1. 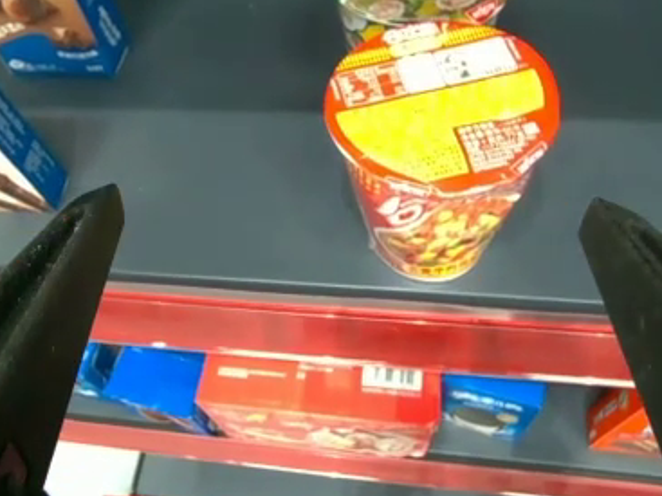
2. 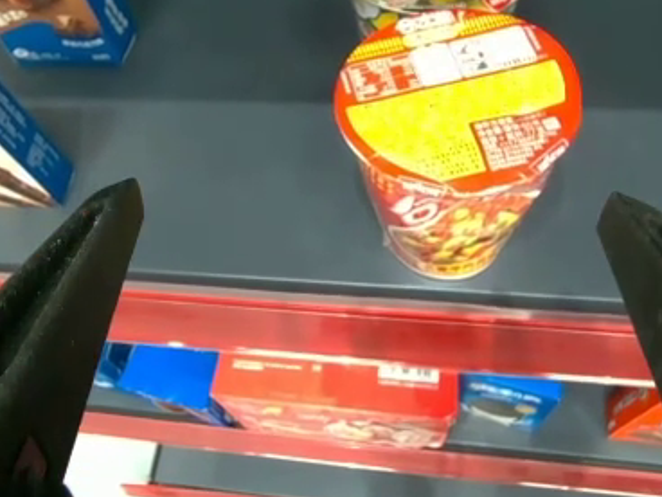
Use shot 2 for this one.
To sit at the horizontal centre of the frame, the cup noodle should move left.
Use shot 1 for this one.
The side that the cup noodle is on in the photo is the right.
